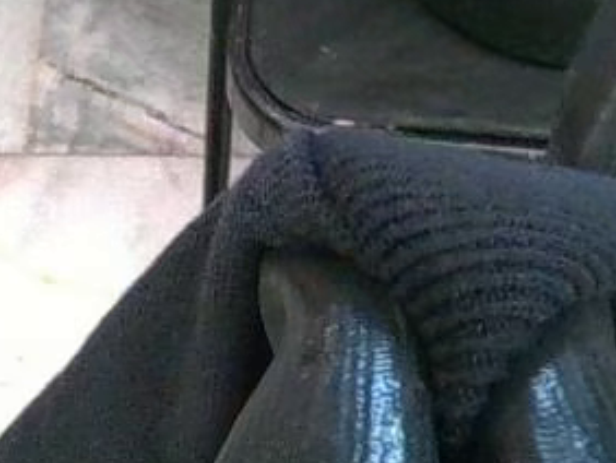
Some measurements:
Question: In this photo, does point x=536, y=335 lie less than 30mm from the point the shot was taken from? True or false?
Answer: false

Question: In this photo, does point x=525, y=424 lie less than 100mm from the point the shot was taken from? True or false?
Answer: true

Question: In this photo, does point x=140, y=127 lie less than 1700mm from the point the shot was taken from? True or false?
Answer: true

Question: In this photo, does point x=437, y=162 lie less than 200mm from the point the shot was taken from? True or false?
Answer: true

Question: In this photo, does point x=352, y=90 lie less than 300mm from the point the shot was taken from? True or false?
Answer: false

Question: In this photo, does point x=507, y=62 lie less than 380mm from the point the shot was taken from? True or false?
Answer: false

